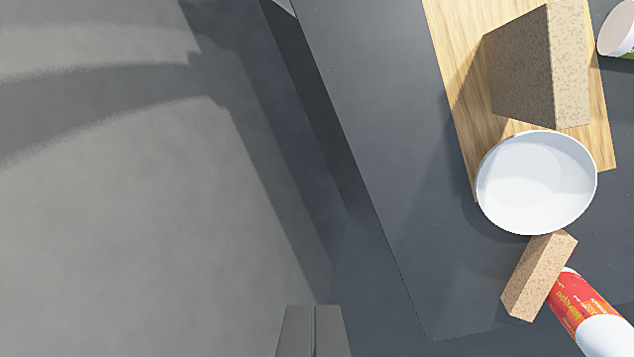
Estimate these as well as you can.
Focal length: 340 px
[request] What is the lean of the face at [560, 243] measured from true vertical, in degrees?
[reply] 89 degrees
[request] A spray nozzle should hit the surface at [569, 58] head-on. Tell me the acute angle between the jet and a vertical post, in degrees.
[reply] 0 degrees
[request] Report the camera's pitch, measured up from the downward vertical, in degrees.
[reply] 19 degrees
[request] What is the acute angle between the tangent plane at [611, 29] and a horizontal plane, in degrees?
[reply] 90 degrees
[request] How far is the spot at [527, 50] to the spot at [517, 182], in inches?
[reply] 9.7 in
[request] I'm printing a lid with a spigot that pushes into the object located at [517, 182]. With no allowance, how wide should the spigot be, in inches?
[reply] 6.0 in
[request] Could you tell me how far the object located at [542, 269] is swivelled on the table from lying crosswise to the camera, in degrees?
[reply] 75 degrees
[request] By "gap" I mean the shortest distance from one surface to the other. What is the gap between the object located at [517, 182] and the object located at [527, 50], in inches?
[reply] 1.1 in
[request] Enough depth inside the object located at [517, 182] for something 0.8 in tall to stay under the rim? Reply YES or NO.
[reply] YES
